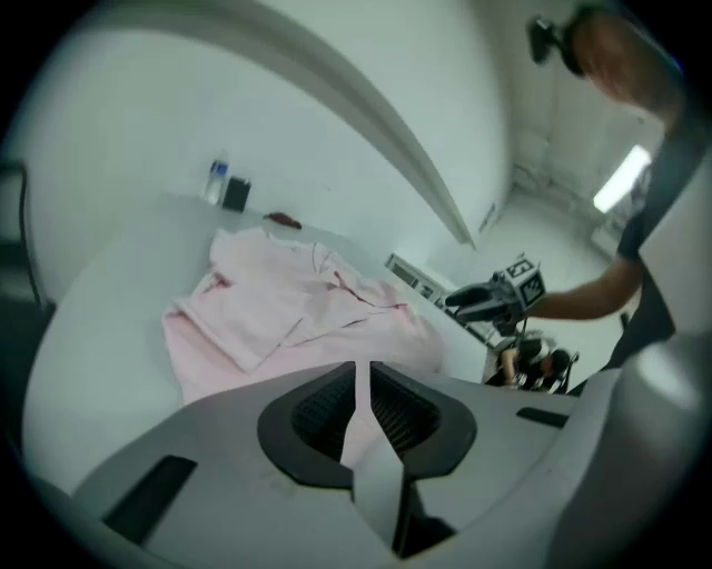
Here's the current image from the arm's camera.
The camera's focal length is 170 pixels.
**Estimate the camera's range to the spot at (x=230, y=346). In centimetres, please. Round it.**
That's 16cm.

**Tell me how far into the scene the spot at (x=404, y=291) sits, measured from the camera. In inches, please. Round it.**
I'd estimate 26in.

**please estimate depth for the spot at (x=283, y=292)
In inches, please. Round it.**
I'd say 11in.

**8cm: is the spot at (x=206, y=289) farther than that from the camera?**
Yes.

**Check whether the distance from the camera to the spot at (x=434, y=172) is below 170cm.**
Yes.

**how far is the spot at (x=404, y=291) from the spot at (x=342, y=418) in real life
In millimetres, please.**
About 608mm.

